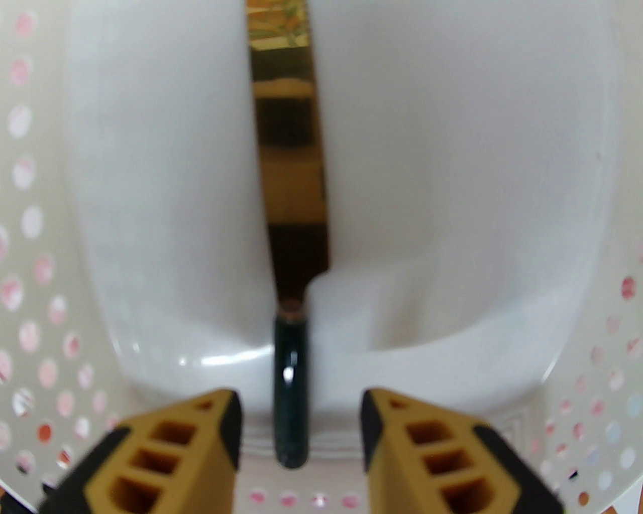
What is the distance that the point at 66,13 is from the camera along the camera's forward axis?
61mm

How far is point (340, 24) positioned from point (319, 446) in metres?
0.158

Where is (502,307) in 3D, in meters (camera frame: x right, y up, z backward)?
(0.068, -0.023, -0.097)

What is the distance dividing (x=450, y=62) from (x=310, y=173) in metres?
0.047

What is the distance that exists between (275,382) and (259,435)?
0.047 meters

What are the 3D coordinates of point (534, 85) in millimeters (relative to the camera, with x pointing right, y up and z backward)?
(66, 44, -68)

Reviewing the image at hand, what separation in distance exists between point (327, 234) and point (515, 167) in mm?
58

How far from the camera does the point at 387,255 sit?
9.1 centimetres

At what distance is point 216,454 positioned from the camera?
0.205 ft

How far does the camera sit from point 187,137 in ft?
0.267

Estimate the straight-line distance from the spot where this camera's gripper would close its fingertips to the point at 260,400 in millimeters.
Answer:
36

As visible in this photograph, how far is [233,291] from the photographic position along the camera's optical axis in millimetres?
99

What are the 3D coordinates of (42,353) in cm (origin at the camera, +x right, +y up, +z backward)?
(-7.8, -3.4, -7.2)

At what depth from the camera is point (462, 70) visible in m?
0.070

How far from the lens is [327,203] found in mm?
85

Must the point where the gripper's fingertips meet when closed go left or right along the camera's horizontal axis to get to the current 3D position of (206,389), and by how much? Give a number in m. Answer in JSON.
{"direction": "left", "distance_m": 0.039}

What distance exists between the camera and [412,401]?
0.076m

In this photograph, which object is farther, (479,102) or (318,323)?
(318,323)

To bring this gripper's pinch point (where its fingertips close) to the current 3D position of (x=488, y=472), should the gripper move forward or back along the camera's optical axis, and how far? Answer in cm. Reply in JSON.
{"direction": "back", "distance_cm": 4.7}

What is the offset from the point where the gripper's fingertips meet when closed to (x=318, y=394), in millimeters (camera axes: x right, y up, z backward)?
(4, -7, -25)

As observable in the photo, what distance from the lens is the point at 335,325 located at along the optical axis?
101mm

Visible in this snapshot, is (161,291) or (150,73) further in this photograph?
(161,291)

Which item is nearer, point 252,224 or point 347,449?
point 252,224

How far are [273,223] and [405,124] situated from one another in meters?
0.042

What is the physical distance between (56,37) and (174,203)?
2.68 inches
